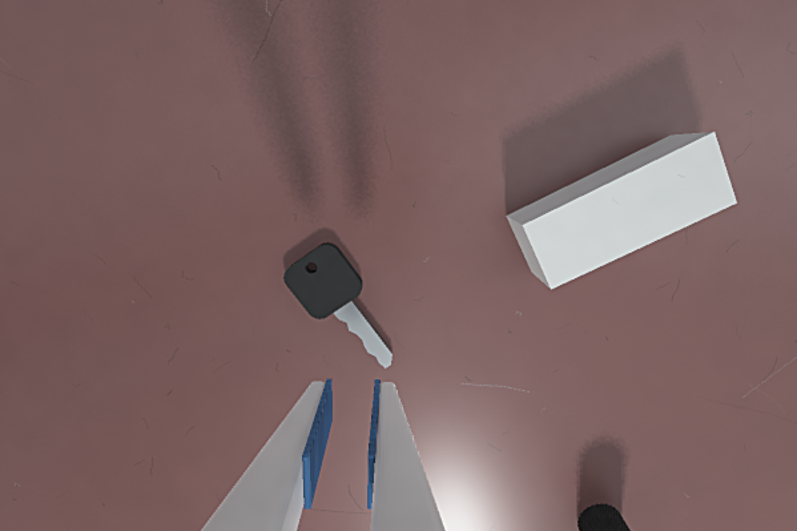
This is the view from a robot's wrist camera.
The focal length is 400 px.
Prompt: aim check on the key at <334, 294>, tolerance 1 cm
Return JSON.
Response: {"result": false}

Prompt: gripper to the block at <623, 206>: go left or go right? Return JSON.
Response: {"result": "right"}

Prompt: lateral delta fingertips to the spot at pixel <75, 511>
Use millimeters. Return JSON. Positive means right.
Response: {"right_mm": -117}

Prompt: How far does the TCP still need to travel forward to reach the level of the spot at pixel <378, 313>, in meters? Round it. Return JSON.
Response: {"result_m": 0.04}

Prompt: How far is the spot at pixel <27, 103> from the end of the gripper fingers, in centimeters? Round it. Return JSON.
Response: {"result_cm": 14}

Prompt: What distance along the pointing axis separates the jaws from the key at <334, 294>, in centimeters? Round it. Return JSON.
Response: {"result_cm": 3}

